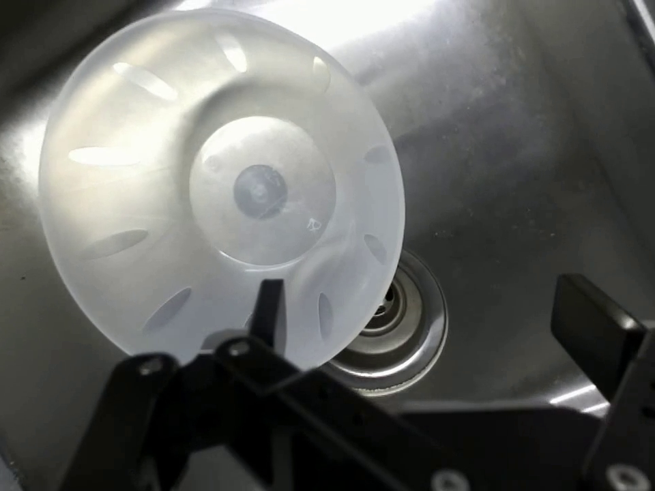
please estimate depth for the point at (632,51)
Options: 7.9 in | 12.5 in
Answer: 7.9 in
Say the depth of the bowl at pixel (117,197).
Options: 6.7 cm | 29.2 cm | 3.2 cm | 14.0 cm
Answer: 29.2 cm
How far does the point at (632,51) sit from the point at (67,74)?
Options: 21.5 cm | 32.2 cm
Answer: 32.2 cm
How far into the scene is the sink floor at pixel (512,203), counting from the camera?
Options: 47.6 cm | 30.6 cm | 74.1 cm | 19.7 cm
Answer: 30.6 cm
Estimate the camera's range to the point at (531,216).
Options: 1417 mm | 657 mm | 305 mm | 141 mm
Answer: 305 mm
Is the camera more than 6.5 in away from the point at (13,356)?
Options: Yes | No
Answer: Yes
